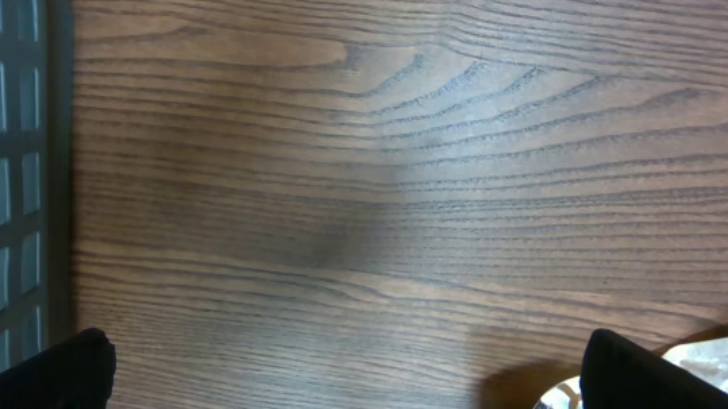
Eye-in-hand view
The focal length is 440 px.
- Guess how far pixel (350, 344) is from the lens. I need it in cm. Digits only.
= 25.9
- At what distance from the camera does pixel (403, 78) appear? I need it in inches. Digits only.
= 9.2
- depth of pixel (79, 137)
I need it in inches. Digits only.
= 9.0
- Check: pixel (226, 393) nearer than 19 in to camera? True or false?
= True
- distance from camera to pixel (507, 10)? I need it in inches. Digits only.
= 9.0
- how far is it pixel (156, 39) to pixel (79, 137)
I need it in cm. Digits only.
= 6.8
